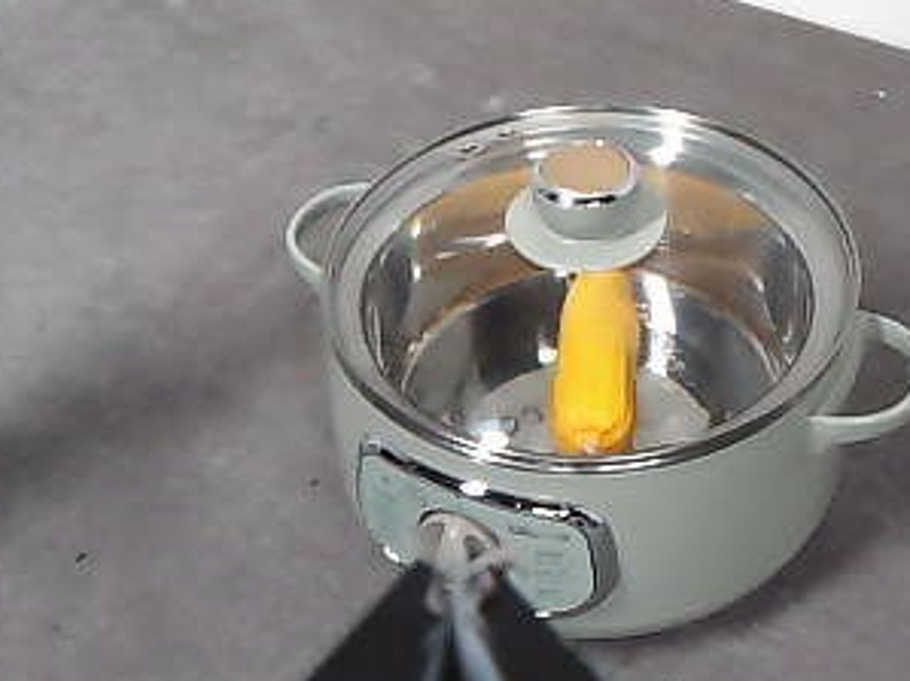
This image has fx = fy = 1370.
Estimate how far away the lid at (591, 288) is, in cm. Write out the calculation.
True size: about 23.3 cm
Edge pixels: (330, 288), (856, 288)
Size in pixels = 856 - 330 = 526 px
Depth = focal length * true size / size in pixels = 1370 * 23.3 / 526 = 60.7 cm
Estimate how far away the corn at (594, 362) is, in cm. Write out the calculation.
True size: about 3.8 cm
Edge pixels: (554, 360), (636, 365)
Size in pixels = sqrt((636 - 554)^2 + (365 - 360)^2) = 82 px
Depth = focal length * true size / size in pixels = 1370 * 3.8 / 82 = 63.5 cm
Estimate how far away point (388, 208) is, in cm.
66.3
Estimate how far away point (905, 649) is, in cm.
62.0
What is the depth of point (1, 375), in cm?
78.0
